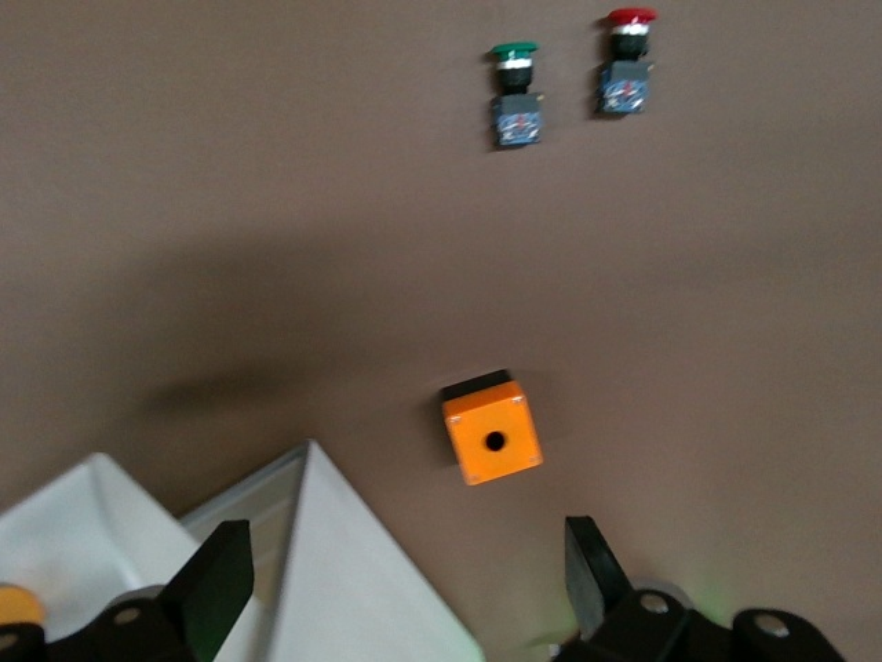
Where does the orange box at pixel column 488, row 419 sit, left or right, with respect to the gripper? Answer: right
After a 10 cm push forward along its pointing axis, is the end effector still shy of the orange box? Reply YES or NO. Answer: YES
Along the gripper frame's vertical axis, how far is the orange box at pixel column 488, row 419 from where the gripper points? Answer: down by 5.7 cm
